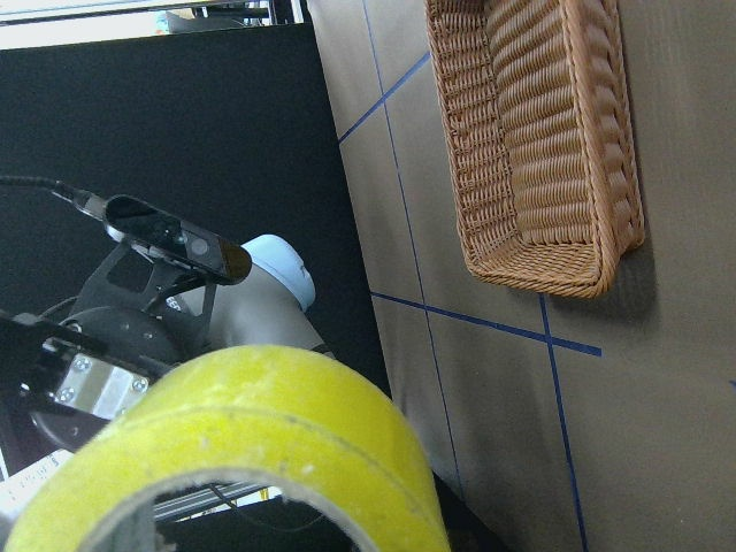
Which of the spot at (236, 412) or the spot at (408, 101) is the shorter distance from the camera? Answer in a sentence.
The spot at (236, 412) is the nearer one.
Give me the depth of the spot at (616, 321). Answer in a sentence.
It's 51.2 cm away.
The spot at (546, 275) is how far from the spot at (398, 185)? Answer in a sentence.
My estimate is 55.2 cm.
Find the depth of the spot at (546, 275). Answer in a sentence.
The depth is 50.7 cm.
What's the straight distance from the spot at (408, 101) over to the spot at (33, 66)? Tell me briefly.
About 92.1 cm.
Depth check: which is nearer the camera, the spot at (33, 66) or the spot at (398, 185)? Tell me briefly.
The spot at (398, 185), by the look of it.
